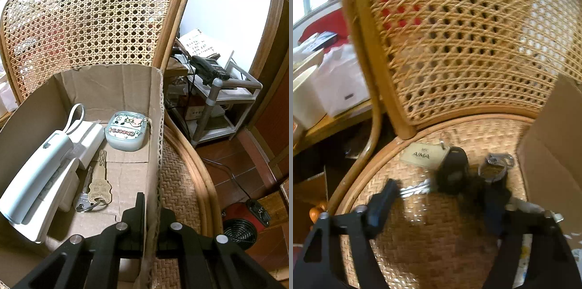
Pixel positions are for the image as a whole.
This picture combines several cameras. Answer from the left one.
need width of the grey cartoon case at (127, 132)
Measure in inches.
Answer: A grasp on the grey cartoon case at (127, 132) requires a jaw opening of about 2.3 inches.
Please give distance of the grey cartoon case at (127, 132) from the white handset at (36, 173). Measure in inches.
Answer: distance from the grey cartoon case at (127, 132) to the white handset at (36, 173) is roughly 4.9 inches
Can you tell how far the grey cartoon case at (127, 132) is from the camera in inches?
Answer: Measured from the camera, the grey cartoon case at (127, 132) is 7.7 inches away.
